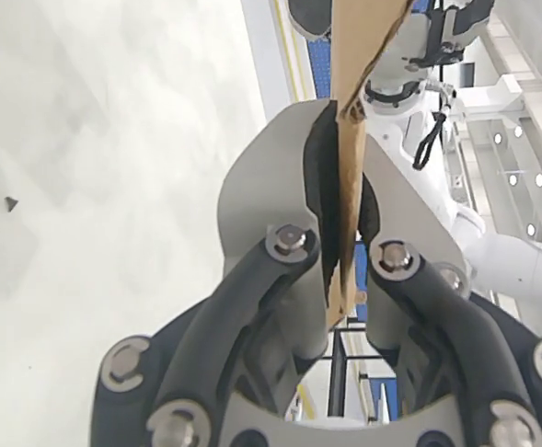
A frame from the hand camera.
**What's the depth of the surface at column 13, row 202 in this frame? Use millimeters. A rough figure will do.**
256

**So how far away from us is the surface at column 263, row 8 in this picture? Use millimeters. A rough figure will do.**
2719

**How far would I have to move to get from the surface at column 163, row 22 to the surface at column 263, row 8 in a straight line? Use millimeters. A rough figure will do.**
2615

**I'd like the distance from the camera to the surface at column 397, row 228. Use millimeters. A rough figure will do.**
98

